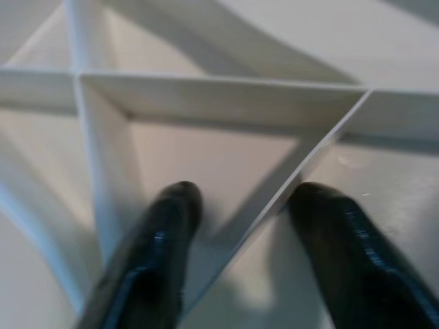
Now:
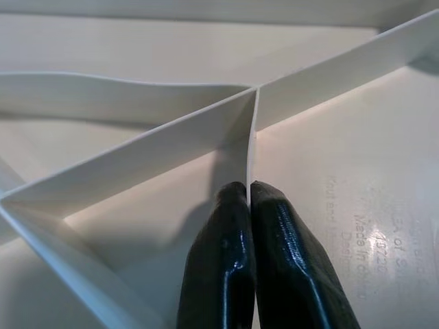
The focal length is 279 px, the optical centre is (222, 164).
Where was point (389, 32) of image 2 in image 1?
out of view
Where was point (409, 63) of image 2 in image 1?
out of view
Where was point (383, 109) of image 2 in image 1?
out of view
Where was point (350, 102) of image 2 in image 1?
out of view
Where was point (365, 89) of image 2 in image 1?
out of view
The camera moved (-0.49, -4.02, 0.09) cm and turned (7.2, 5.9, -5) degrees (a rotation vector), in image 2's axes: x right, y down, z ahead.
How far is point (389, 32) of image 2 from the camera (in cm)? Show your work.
In image 1: out of view, so can't triangulate
Depth by eye ≈ 11.0 cm
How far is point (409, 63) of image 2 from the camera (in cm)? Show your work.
In image 1: out of view, so can't triangulate
Depth by eye ≈ 14.6 cm
